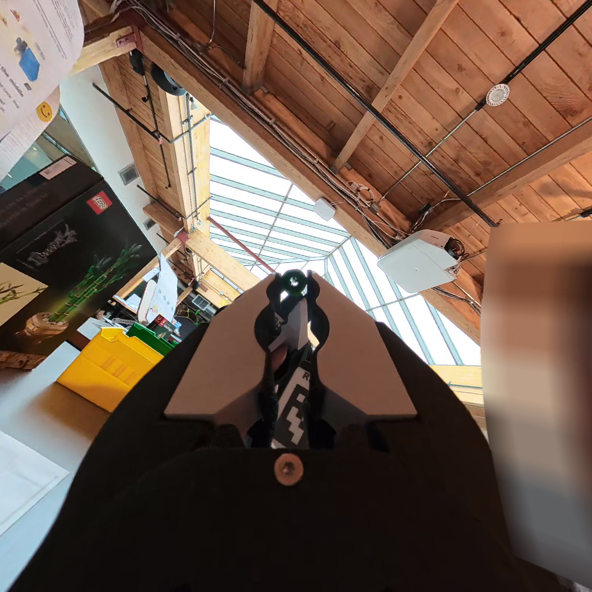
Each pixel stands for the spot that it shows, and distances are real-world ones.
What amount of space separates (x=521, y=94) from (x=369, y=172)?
4.424 feet

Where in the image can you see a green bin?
(147, 336)

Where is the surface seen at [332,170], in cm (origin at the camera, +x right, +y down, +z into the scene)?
(40.0, -138.0, 272.1)

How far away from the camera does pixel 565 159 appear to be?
5.500 ft

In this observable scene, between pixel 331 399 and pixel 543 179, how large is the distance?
115.85 inches

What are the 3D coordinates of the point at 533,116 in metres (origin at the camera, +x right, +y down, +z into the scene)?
(1.704, -1.288, 1.779)

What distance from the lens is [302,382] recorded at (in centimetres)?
70.8

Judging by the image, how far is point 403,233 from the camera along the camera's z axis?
2810mm

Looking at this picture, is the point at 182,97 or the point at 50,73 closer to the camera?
the point at 50,73

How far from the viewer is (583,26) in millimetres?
1408

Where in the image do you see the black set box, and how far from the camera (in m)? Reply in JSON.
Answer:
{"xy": [64, 256], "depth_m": 0.323}

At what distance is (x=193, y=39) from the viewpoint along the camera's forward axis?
8.574ft

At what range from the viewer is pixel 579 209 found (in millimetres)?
2022

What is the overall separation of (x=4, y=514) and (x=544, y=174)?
9.145 feet

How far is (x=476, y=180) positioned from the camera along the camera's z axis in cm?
229.6

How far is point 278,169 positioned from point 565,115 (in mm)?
2321

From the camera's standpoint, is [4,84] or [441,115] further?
[441,115]

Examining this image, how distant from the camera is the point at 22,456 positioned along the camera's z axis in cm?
23.5

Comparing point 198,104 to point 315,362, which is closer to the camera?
point 315,362
